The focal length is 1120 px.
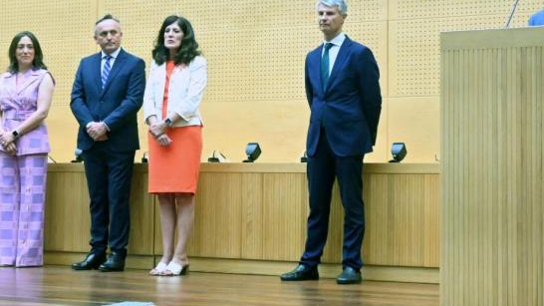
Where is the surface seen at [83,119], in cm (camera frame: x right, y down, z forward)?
(-108, -19, 639)

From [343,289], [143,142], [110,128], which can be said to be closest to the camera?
[343,289]

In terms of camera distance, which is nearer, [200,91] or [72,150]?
[200,91]

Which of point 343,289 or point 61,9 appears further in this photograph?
point 61,9

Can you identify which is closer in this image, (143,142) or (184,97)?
(184,97)

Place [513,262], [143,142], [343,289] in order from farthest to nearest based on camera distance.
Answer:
[143,142] > [343,289] > [513,262]

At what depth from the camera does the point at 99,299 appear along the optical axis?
4.50m

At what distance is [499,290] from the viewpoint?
3.32 meters

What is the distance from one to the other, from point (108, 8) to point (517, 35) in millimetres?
4796

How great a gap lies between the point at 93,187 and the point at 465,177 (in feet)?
11.3

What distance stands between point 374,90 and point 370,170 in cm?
50

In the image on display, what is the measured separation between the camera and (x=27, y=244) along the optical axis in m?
6.58

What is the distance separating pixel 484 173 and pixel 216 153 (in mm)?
3924

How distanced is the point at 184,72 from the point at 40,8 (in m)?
2.23

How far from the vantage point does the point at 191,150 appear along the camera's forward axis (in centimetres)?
610

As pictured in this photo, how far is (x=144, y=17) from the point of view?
7.58 m

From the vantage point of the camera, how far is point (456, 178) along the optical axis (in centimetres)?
340

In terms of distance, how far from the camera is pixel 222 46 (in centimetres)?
734

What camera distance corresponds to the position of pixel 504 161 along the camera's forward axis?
10.9 feet

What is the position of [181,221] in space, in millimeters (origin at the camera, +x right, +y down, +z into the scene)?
(-494, 376, 6144)

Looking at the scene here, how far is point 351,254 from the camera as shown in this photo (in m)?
5.80

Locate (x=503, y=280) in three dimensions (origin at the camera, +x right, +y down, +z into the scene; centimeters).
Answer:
(66, 37, 331)

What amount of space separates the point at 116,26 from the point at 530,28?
141 inches
